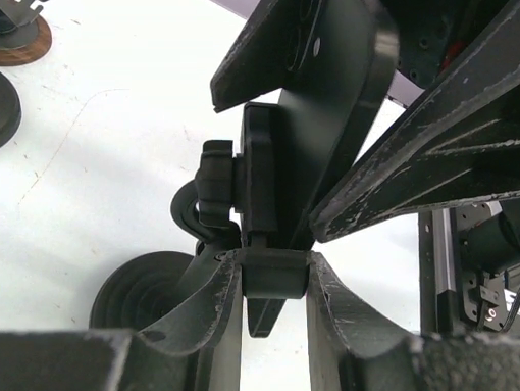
- What lateral offset separates the brown disc seen at (x=0, y=56) from the gripper's fingertips, in inches?
= 10.1 to the left
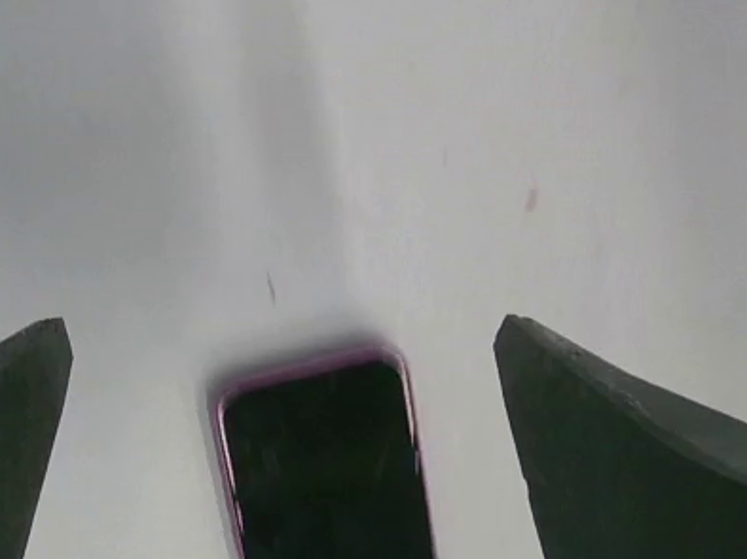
- What lateral offset separates the phone seen at (x=317, y=436) from the gripper's fingertips, in inches?
= 0.5 to the right
